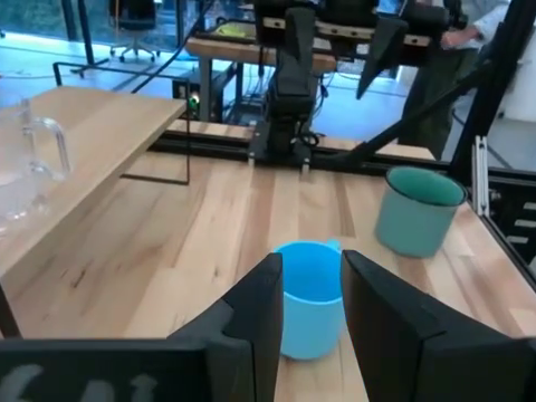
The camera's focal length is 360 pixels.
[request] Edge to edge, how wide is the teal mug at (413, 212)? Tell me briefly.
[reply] roughly 93 millimetres
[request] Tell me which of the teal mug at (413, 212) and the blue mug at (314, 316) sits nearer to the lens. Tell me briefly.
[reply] The blue mug is closer to the camera.
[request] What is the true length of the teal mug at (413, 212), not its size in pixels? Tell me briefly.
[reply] close to 131 millimetres
